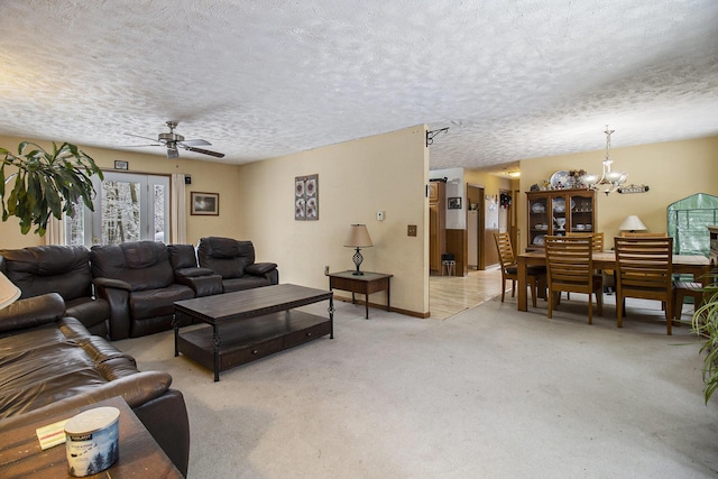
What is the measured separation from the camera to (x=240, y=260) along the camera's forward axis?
517 cm

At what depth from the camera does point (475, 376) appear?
272cm

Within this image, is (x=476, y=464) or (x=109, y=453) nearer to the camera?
(x=109, y=453)

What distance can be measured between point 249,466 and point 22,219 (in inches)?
85.0

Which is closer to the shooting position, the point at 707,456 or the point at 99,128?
the point at 707,456

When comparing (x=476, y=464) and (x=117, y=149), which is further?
(x=117, y=149)

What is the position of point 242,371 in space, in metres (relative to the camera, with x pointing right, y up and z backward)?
(-0.92, -1.05, -2.82)

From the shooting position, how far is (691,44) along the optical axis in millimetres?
2395

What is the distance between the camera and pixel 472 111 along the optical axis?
3.79 metres

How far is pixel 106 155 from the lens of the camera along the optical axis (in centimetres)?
565

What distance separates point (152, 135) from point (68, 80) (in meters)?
1.93

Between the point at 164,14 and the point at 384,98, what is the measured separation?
191 centimetres

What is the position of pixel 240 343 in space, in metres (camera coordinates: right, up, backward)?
(-0.98, -0.86, -2.92)

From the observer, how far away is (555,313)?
14.6 ft

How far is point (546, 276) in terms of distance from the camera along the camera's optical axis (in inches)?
177

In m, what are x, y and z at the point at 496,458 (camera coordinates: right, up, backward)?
(0.70, -1.11, -1.79)

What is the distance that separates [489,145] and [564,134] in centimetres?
101

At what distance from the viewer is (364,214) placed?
5004 mm

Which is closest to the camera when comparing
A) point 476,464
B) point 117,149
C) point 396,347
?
point 476,464

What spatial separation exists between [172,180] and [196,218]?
2.66ft

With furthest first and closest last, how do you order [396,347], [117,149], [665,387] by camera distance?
[117,149]
[396,347]
[665,387]

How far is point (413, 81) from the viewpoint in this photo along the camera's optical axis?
2.98 metres

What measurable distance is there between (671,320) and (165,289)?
17.9 feet
